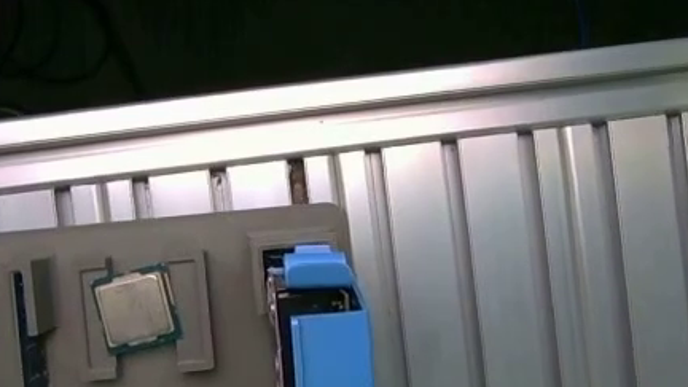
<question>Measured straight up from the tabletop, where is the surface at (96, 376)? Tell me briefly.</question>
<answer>Its height is 2 cm.</answer>
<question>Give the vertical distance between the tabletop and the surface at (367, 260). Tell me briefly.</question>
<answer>Its height is 0 cm.</answer>
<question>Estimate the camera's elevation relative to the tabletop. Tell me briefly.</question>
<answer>The camera is at 32 cm.</answer>
